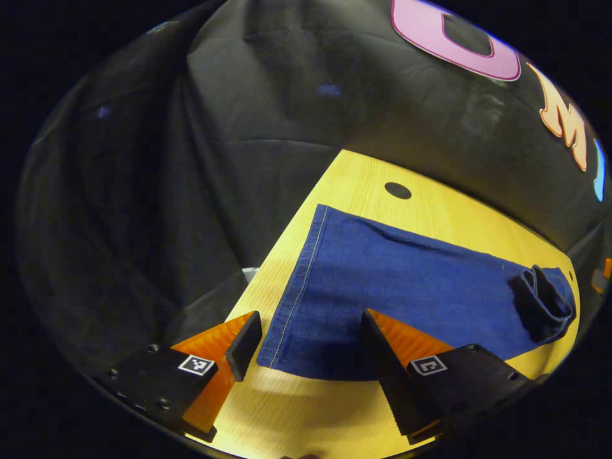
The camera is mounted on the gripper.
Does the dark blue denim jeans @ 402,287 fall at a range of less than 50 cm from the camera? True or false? True.
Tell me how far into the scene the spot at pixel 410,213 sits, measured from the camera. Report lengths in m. 0.30 m.
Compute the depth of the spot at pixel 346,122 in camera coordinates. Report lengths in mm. 375 mm.
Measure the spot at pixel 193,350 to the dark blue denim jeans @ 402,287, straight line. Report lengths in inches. 8 in.
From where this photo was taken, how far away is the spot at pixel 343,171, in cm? 36 cm.
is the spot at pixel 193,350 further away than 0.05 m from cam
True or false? True.
